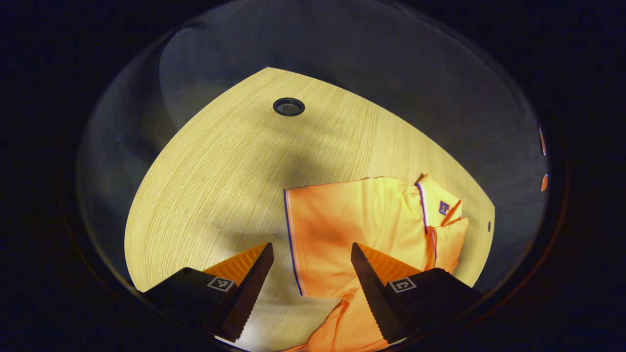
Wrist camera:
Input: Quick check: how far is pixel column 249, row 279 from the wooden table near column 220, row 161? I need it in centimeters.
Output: roughly 16.8 cm
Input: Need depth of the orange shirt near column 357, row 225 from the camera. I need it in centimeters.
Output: roughly 19.3 cm
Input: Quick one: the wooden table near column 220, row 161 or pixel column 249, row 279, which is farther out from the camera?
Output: the wooden table near column 220, row 161
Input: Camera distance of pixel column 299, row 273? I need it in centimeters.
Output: roughly 15.4 cm
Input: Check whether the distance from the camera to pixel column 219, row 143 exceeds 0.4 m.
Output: no
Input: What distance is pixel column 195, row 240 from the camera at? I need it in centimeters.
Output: roughly 13.8 cm
